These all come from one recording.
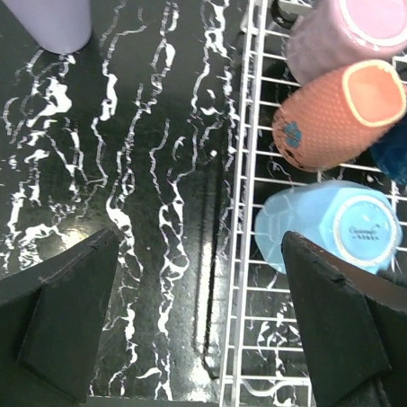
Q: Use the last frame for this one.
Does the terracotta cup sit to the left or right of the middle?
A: right
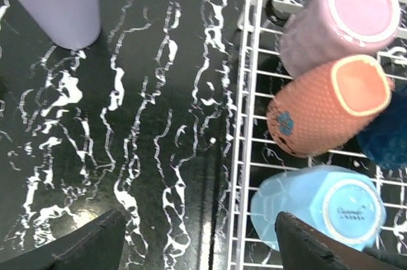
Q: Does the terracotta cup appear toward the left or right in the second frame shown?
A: right
